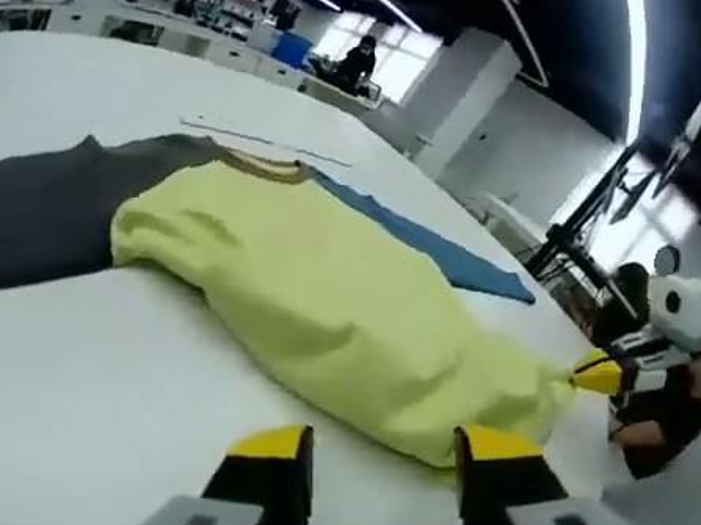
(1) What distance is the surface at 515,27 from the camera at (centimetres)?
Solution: 308.4
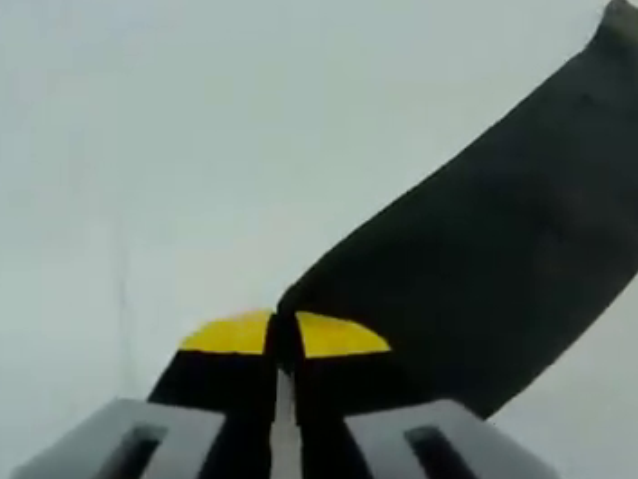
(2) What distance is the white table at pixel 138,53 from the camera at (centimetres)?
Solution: 17.9
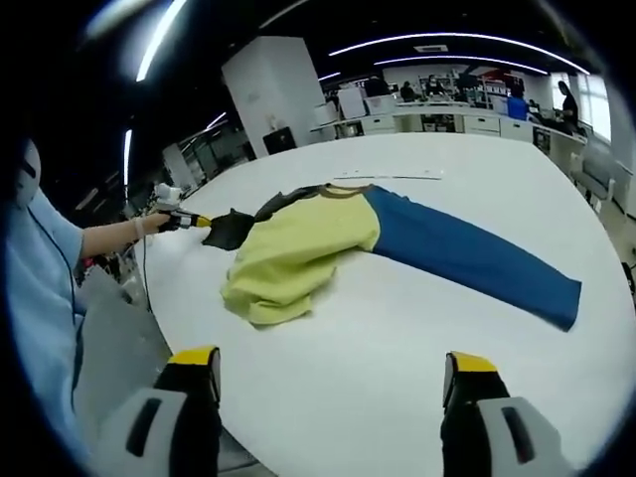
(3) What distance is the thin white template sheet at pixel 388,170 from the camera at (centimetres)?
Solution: 52.0
